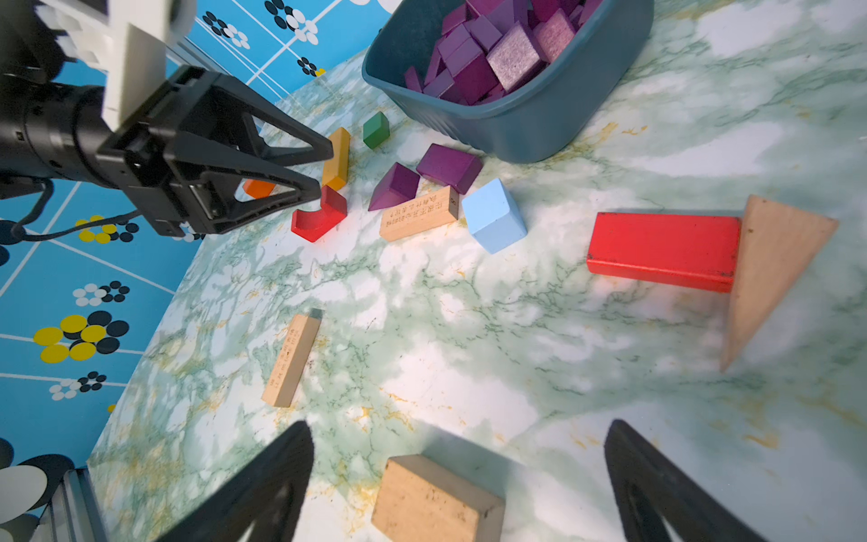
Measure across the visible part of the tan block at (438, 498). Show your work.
True size ≈ 6.4 cm
Opposite edges: (375, 498), (501, 498)
Size in pixels = 501 - 375 = 126 px
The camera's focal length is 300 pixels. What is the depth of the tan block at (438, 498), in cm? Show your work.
Distance from the camera = focal length * true size / size in pixels = 300 * 6.4 / 126 = 15.2 cm
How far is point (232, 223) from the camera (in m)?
0.220
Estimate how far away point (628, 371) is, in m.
0.146
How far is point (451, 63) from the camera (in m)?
0.252
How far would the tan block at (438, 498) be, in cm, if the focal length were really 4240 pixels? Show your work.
Distance from the camera = focal length * true size / size in pixels = 4240 * 6.4 / 126 = 215.4 cm
